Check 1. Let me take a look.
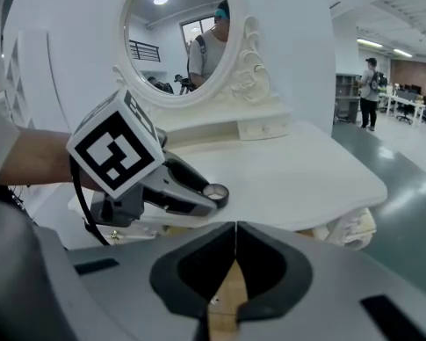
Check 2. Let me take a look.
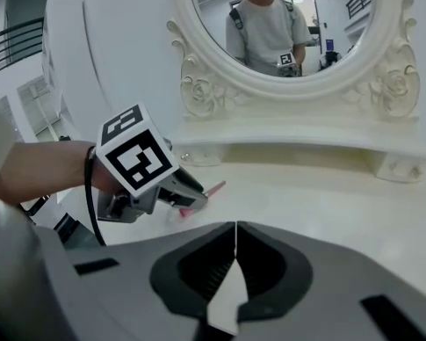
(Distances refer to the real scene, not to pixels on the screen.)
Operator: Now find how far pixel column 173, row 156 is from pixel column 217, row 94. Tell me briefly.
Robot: That's roughly 273mm.
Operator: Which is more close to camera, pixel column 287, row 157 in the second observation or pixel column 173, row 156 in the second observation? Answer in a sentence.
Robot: That would be pixel column 173, row 156 in the second observation.
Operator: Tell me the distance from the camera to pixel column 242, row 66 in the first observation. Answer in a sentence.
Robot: Pixel column 242, row 66 in the first observation sits about 371mm away.
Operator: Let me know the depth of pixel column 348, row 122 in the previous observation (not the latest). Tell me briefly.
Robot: Approximately 1927mm.
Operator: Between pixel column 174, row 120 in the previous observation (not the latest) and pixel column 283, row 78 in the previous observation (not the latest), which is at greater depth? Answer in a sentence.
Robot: Pixel column 174, row 120 in the previous observation (not the latest) is more distant.
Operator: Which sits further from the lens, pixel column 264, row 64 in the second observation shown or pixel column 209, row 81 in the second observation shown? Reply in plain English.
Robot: Looks like pixel column 209, row 81 in the second observation shown.
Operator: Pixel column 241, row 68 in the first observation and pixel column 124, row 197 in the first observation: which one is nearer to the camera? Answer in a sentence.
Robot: The closer one is pixel column 124, row 197 in the first observation.
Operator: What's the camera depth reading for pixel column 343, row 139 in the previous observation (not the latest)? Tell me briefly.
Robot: About 1568mm.
